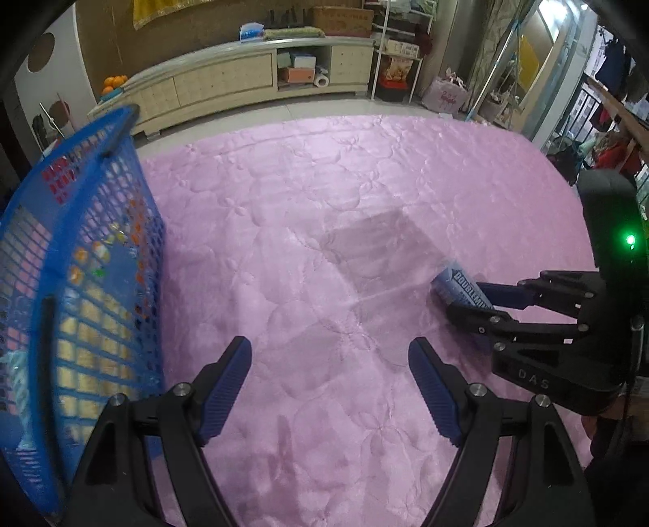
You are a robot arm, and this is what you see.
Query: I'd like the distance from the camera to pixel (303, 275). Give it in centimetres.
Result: 19.2 cm
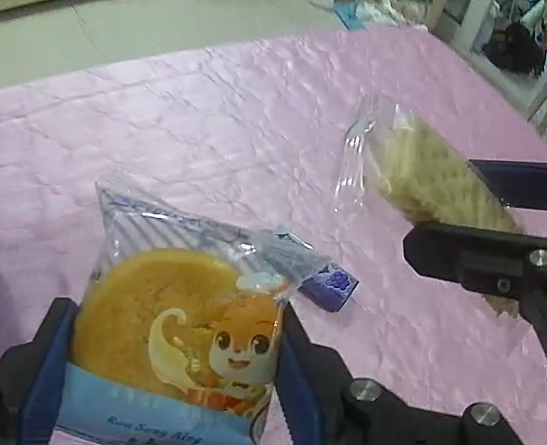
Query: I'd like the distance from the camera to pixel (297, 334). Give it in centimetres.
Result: 10.0 cm
